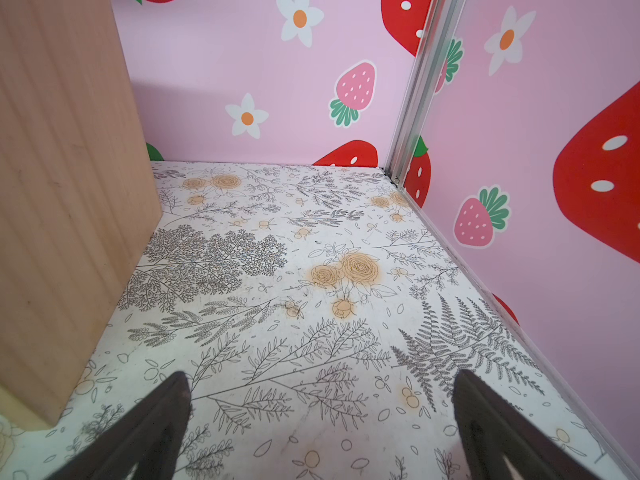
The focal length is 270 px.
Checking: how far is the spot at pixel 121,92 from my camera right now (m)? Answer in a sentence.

From the lens, the spot at pixel 121,92 is about 0.22 m away.

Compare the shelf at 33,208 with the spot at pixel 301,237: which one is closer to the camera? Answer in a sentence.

Between the shelf at 33,208 and the spot at pixel 301,237, the one more in the foreground is the shelf at 33,208.

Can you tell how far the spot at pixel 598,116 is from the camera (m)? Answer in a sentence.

The spot at pixel 598,116 appears at a camera distance of 0.23 m.

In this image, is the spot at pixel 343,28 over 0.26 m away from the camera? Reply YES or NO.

YES

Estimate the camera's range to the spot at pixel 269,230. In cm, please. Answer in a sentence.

The spot at pixel 269,230 sits 32 cm from the camera.

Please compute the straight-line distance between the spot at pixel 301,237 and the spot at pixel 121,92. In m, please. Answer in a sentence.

The spot at pixel 301,237 and the spot at pixel 121,92 sit about 0.20 m from each other.

